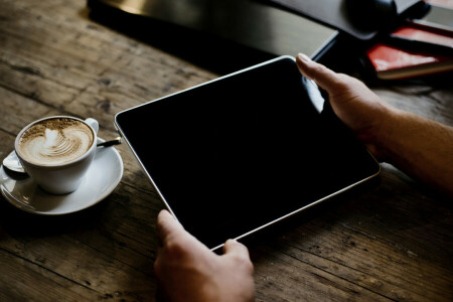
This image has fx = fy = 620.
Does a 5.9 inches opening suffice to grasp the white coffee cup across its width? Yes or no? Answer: yes
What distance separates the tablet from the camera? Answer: 28.3 inches
